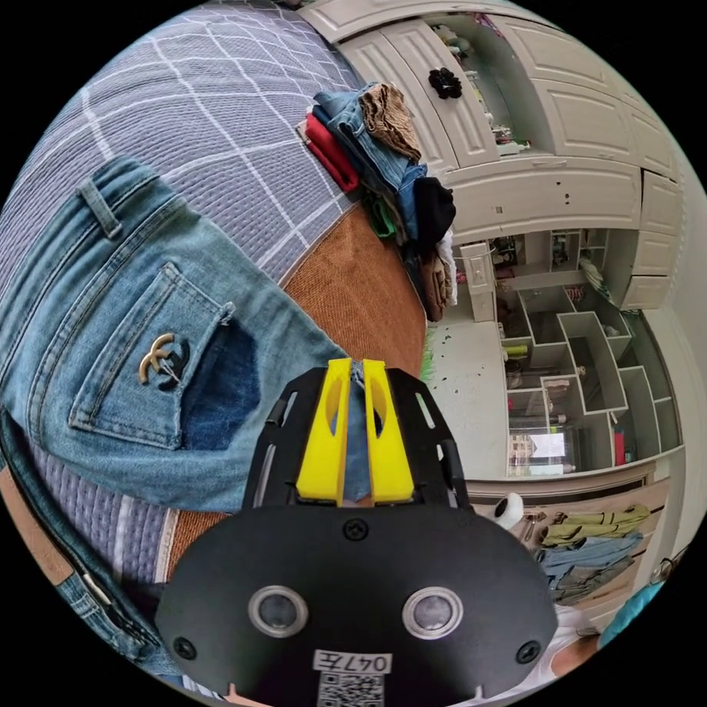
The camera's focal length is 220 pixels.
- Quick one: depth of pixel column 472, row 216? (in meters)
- ~1.494m
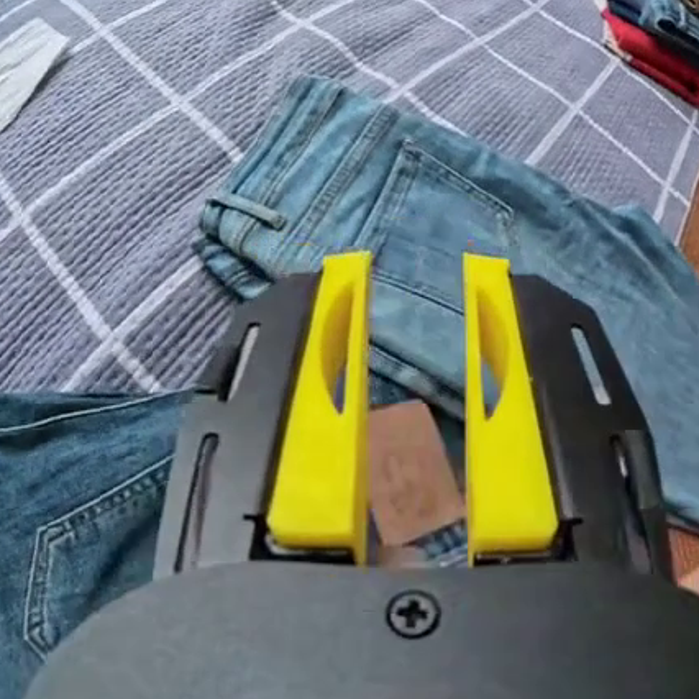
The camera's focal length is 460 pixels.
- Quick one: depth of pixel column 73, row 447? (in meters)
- ~0.398m
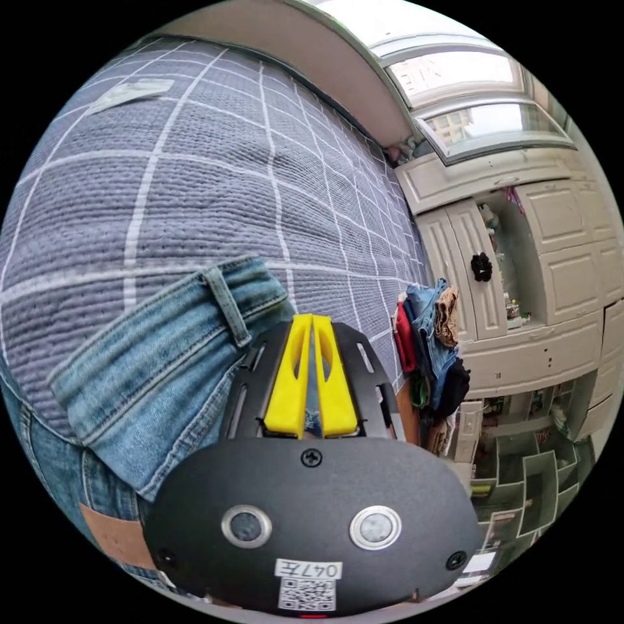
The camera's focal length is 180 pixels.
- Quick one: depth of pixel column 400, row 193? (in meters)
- ~1.563m
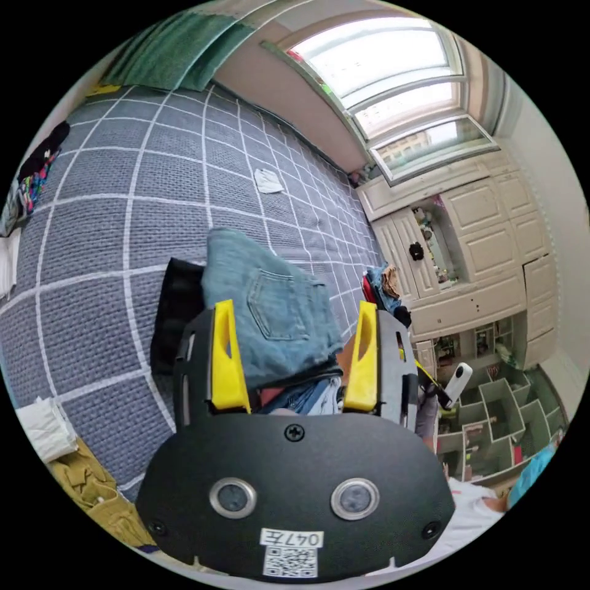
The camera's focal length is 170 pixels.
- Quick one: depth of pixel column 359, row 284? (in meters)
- ~1.500m
